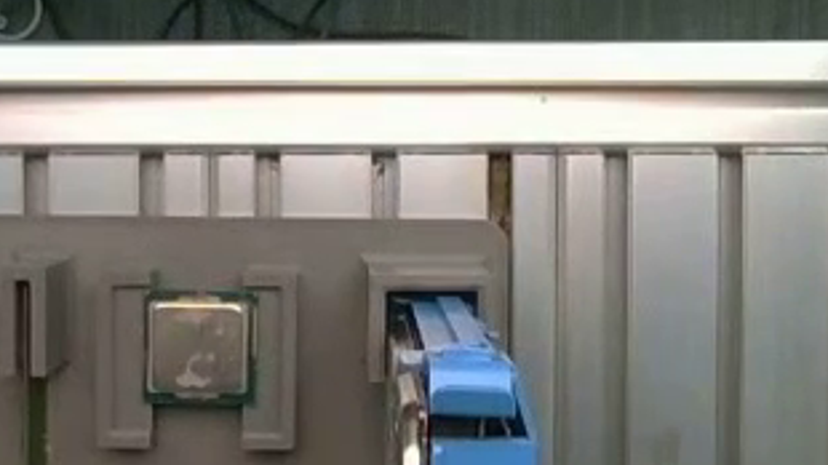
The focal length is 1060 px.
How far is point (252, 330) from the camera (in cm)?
34.4
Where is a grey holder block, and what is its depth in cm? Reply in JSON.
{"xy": [271, 415], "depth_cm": 34.7}
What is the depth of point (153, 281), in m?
0.346
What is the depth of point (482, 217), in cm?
36.2
